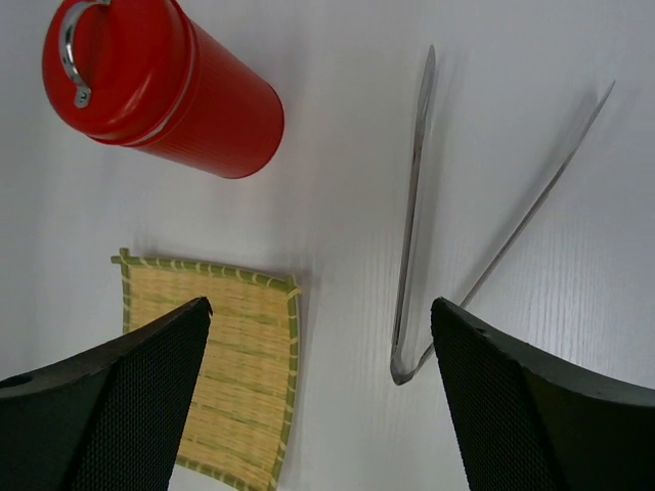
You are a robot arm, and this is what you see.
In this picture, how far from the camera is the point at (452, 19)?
13.3 inches.

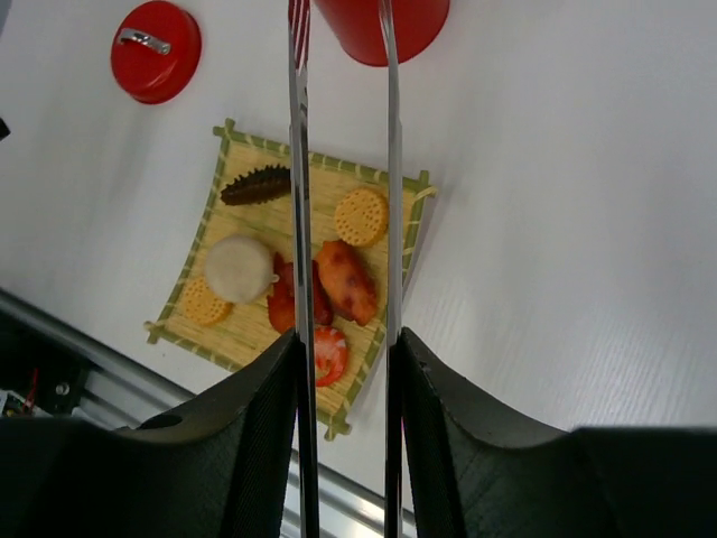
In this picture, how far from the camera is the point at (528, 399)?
12.6 inches.

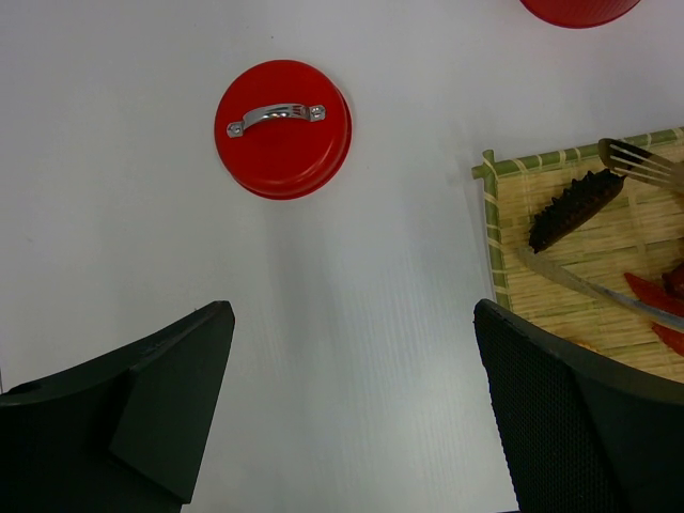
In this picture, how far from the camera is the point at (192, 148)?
13.8 inches.

